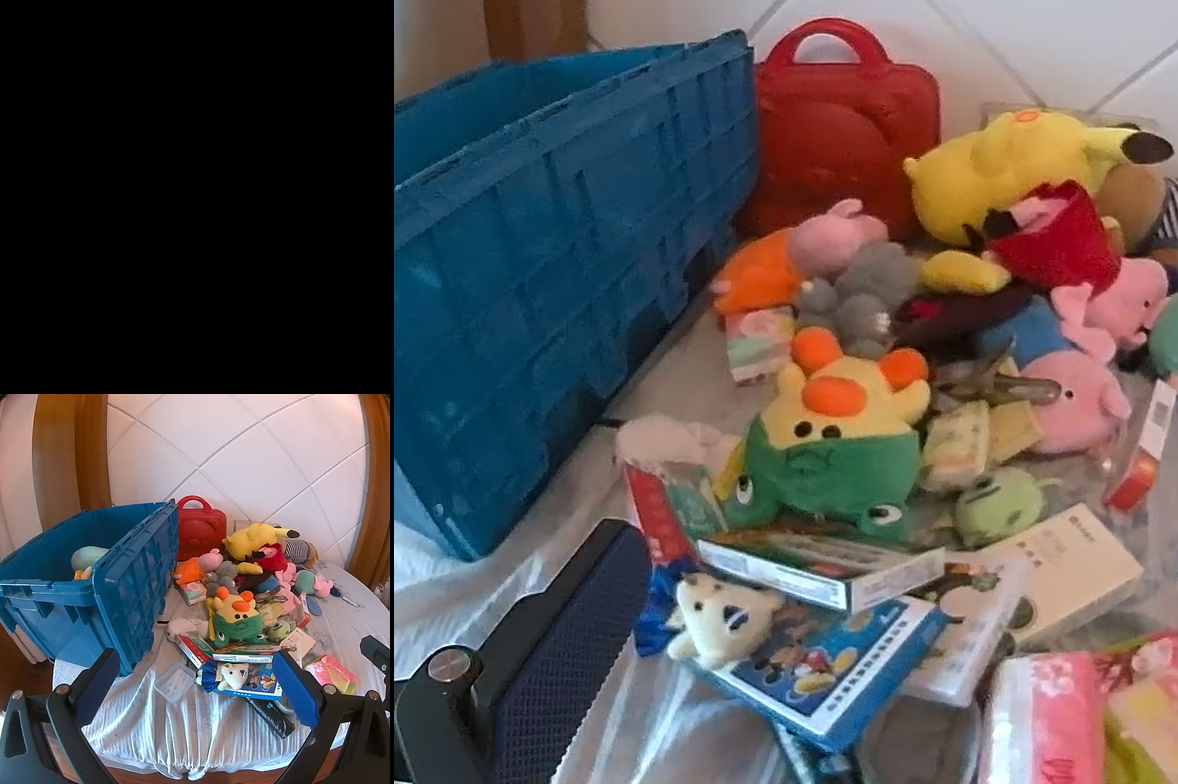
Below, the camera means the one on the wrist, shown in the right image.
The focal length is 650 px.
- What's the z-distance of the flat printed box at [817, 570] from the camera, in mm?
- It's about 346 mm away.
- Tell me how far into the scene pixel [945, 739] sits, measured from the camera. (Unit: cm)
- The depth is 34.6 cm.
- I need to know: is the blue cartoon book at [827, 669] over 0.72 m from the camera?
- no
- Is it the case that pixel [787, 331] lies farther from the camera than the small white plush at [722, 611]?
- yes
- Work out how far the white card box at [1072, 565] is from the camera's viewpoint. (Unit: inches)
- Around 15.4 in.
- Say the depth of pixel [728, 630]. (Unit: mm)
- Depth: 343 mm.
